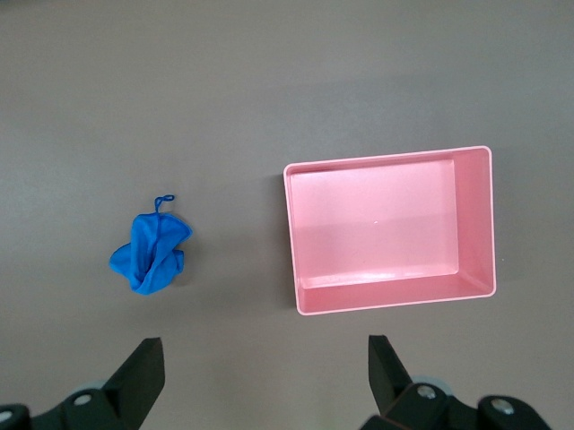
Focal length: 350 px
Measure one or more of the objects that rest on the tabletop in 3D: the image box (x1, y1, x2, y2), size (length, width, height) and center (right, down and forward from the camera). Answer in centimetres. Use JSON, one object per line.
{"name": "blue cloth", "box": [109, 194, 193, 295], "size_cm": [16.0, 11.1, 7.7], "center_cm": [-22.5, 5.5, 59.7]}
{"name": "pink plastic bin", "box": [284, 147, 496, 314], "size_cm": [32.3, 24.4, 7.9], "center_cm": [16.8, 2.3, 59.2]}

